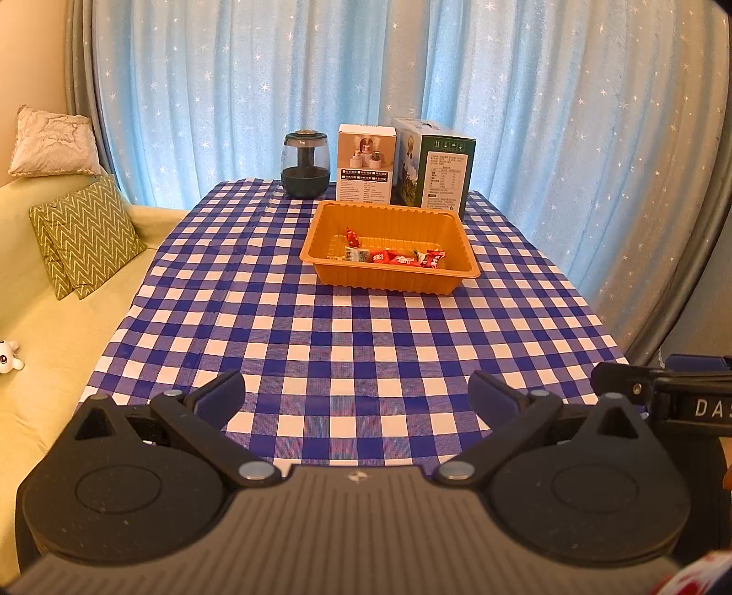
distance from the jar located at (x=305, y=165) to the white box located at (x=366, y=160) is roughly seventeen centimetres
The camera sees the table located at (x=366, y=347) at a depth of forty-five centimetres.
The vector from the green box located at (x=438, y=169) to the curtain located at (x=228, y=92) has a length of eighty-two centimetres.
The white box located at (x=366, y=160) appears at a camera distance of seventy-seven centimetres.
